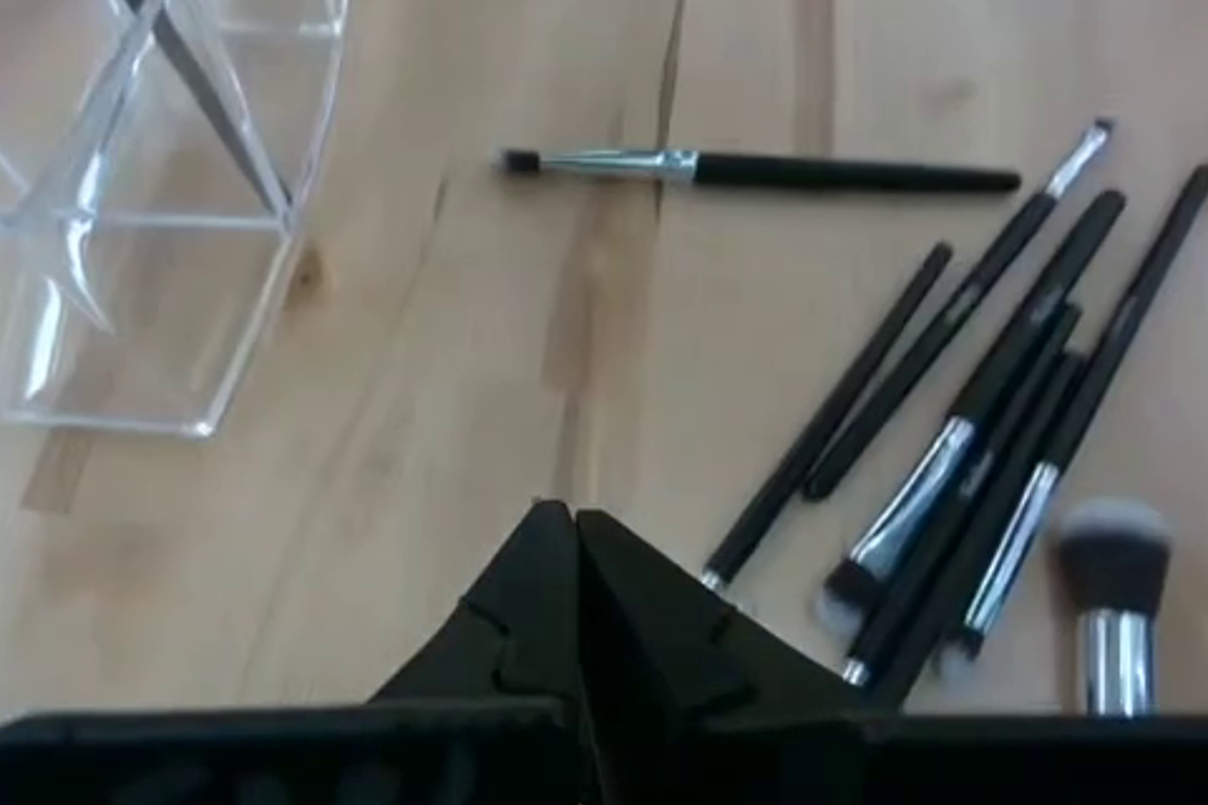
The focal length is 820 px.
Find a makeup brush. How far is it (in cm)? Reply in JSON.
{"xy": [733, 169], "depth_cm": 20.9}
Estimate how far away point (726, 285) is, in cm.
19.7
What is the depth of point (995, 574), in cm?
16.3
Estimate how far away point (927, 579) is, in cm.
16.3
